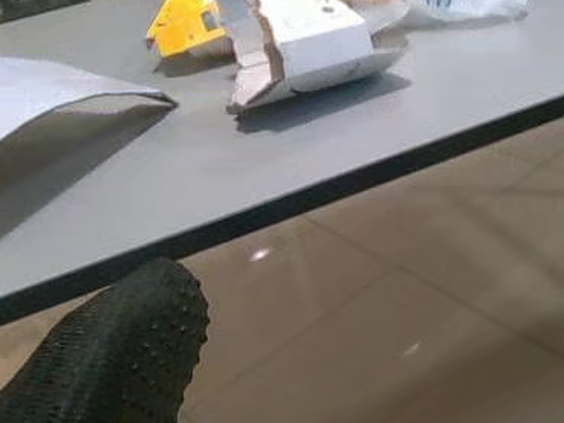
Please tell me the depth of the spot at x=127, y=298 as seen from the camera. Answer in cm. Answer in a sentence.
From the viewpoint of this photo, the spot at x=127, y=298 is 8.5 cm away.
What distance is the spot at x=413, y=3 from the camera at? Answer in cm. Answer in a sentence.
The spot at x=413, y=3 appears at a camera distance of 49.8 cm.
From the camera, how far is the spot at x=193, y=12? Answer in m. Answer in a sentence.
The spot at x=193, y=12 has a depth from the camera of 0.558 m.
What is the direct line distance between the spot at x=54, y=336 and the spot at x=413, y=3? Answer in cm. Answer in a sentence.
A string stretched from the spot at x=54, y=336 to the spot at x=413, y=3 would measure 47.7 cm.
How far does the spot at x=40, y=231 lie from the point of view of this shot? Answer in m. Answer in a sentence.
The spot at x=40, y=231 lies at roughly 0.402 m from the camera.
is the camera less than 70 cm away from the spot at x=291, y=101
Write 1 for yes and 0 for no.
1
